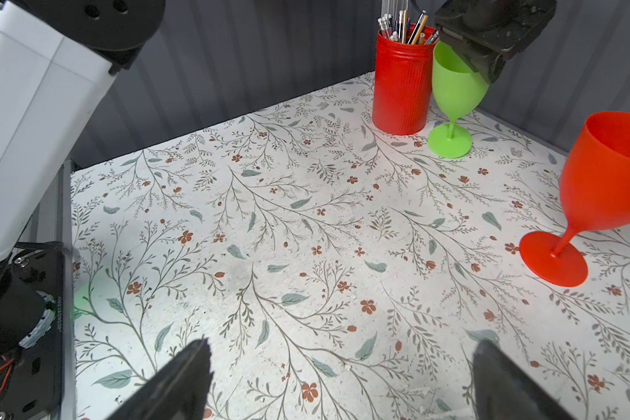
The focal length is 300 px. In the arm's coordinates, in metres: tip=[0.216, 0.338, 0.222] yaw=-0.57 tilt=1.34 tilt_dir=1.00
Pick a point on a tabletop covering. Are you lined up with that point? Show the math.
Tabletop covering: at (288, 234)
Spot straight below the gripper: below the image
Error right in the image ~ -0.068 m
Error up in the image ~ 0.226 m
Image right, in the arm's axes = (cos(yaw), sin(yaw)) = (cos(-0.57), sin(-0.57)) = (0.842, -0.540)
Image up, in the arm's axes = (-sin(yaw), cos(yaw)) = (0.540, 0.842)
Move = error right * image right + error up * image up = -0.068 * (0.842, -0.540) + 0.226 * (0.540, 0.842) = (0.065, 0.227) m
Goal = tip + move = (0.216, 0.338) + (0.065, 0.227) = (0.281, 0.565) m
Length of the move = sqrt(0.065**2 + 0.227**2) = 0.236 m
Lined up (within 0.02 m)? 0.236 >= 0.02, so no
